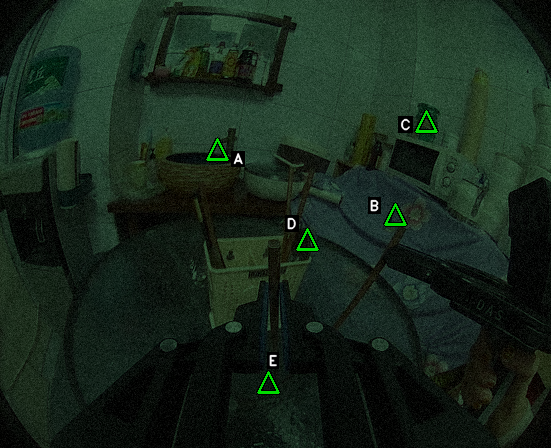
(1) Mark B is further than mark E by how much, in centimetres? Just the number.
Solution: 63.0
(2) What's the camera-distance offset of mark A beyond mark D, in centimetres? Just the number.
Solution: 83.7
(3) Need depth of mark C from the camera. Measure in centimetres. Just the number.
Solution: 82.5
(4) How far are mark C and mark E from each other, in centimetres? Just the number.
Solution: 131.1
